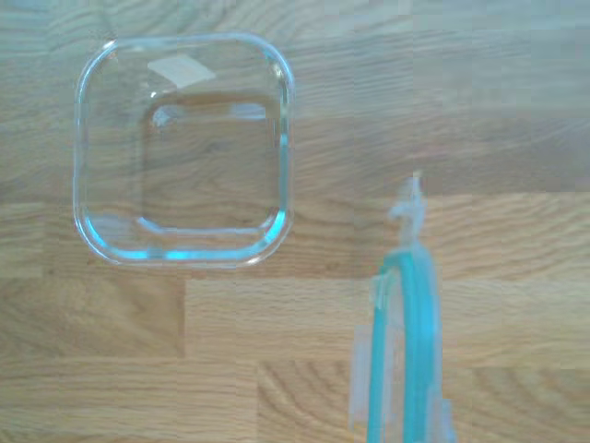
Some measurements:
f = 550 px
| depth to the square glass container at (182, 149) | 371 mm |
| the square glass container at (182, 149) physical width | 149 mm |
